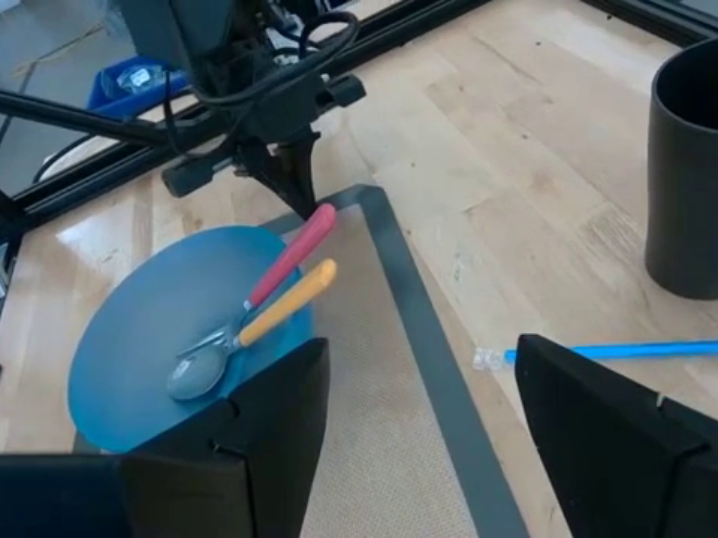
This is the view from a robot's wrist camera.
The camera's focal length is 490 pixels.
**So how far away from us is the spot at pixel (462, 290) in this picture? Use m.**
0.345 m.

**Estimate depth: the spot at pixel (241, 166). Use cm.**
39.4 cm.

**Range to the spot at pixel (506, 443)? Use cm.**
27.0 cm.

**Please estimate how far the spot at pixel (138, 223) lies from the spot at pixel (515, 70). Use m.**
0.439 m.

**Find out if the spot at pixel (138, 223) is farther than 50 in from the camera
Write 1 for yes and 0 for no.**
0

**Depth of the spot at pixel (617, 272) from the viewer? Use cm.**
31.1 cm.

